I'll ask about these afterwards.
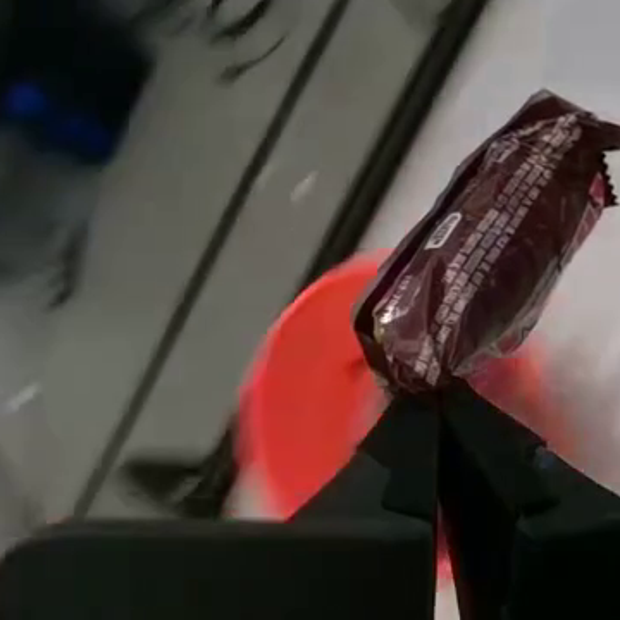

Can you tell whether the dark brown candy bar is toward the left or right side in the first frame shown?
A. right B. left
A. right
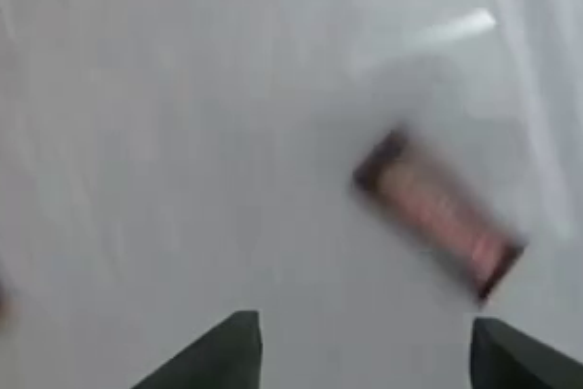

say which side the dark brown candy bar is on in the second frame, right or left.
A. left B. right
B. right
